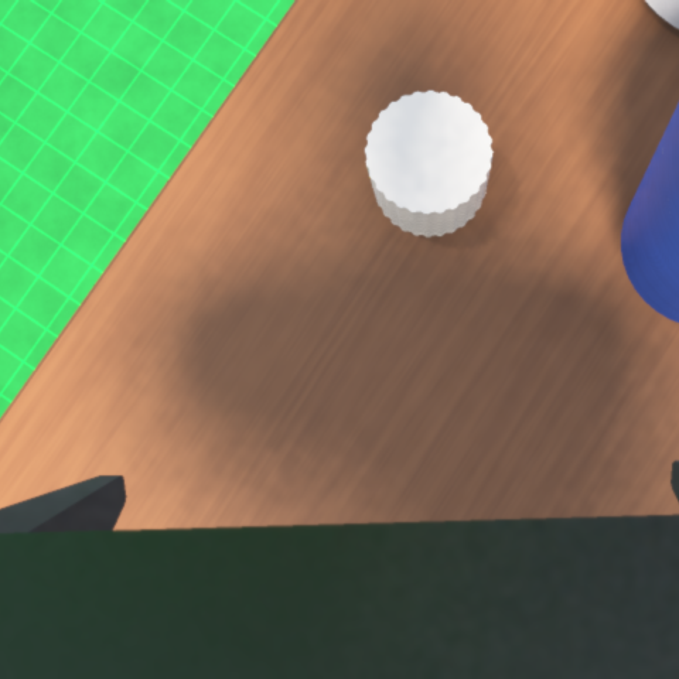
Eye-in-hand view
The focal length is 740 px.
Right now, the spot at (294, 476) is 122 millimetres from the gripper tips.
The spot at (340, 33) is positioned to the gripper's left.
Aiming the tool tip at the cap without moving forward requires 9 millimetres right and 43 millimetres up.
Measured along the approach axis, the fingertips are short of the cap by 112 millimetres.
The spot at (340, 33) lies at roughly 246 millimetres from the camera.
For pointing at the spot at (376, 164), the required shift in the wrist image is up.
